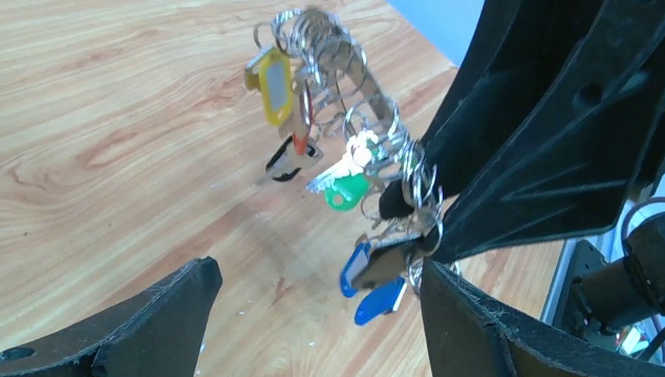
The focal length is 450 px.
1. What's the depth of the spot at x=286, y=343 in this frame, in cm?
The estimated depth of the spot at x=286, y=343 from the camera is 30.3 cm.
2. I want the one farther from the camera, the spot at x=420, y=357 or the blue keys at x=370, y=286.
Ranking the spot at x=420, y=357 and the blue keys at x=370, y=286 by depth, the farther comes out as the spot at x=420, y=357.
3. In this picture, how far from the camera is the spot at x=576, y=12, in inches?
From where the picture was taken, the spot at x=576, y=12 is about 6.8 in away.
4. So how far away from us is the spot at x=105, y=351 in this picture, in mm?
The spot at x=105, y=351 appears at a camera distance of 75 mm.
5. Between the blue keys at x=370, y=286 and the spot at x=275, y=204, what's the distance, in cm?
The blue keys at x=370, y=286 and the spot at x=275, y=204 sit about 19.1 cm from each other.
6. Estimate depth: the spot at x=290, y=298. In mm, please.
From where the picture was taken, the spot at x=290, y=298 is about 324 mm away.
